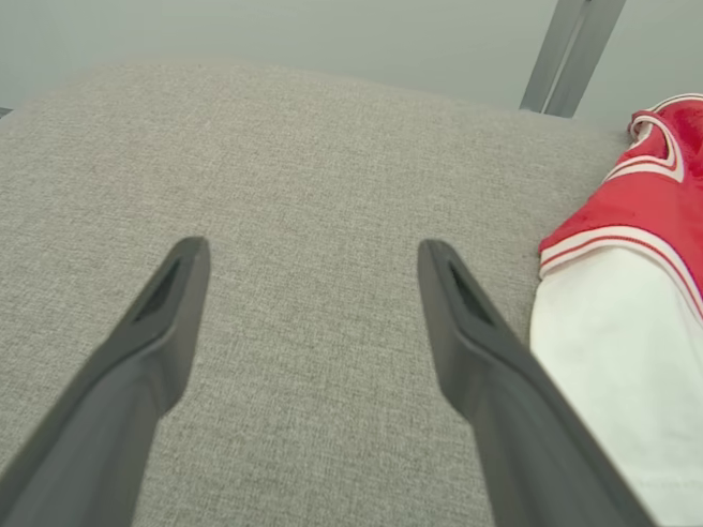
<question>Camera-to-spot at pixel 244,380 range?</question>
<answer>20.6 cm</answer>
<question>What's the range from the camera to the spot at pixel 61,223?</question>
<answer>25.6 cm</answer>
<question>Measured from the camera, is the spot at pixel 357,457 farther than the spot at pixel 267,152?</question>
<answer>No</answer>
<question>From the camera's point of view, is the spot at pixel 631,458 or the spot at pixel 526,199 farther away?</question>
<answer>The spot at pixel 526,199</answer>
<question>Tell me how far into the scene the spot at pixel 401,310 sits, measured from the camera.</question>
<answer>24.1 cm</answer>
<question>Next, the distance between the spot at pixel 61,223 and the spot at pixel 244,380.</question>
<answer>13.7 cm</answer>
